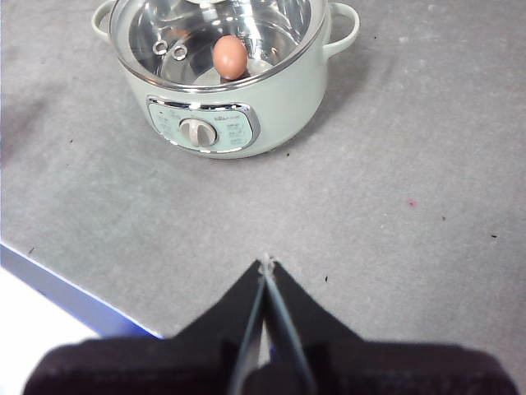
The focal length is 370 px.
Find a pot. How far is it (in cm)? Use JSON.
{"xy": [271, 108], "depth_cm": 39.0}
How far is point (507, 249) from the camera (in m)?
0.39
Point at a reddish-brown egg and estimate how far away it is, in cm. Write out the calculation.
Location: (231, 56)
Edges: (213, 61), (247, 53)
Span in pixels = sqrt((247 - 213)^2 + (61 - 53)^2) = 35 px
True span: about 4.3 cm
Depth = focal length * true span / span in pixels = 370 * 4.3 / 35 = 45.5 cm
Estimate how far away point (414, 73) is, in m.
0.51
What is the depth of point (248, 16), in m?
0.48
